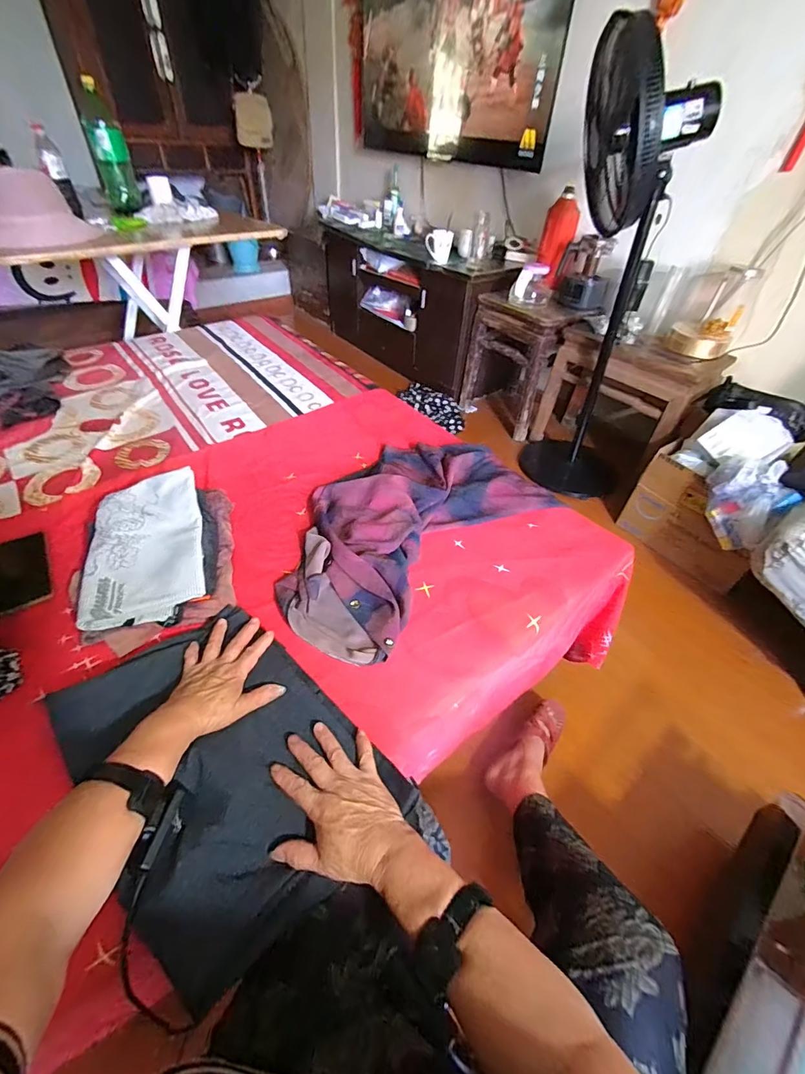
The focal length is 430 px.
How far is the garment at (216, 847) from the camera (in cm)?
50.3
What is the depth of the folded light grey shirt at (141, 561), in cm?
66.9
